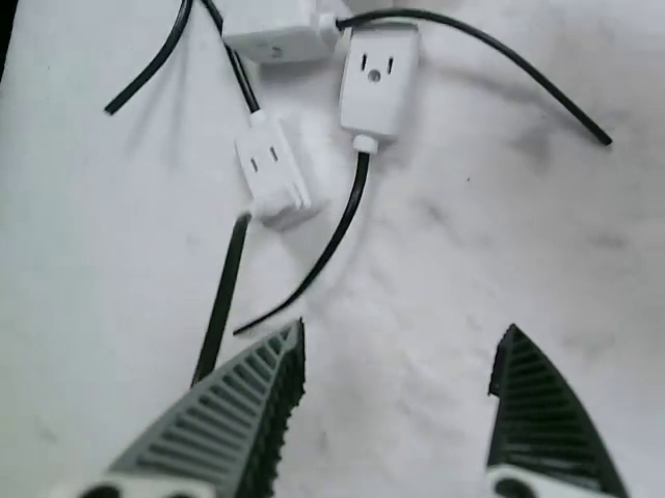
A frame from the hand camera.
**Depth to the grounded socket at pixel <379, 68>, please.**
Approximately 18.8 cm

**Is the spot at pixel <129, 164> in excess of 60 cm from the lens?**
No

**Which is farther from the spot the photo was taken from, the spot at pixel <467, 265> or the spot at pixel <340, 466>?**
The spot at pixel <340, 466>

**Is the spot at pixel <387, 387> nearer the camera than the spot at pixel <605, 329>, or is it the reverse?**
The spot at pixel <605, 329>

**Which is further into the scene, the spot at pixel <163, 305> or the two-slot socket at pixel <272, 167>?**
The spot at pixel <163, 305>

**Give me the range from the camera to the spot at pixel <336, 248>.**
Approximately 21.7 cm

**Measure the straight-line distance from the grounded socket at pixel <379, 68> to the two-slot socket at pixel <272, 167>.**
Approximately 6.4 cm

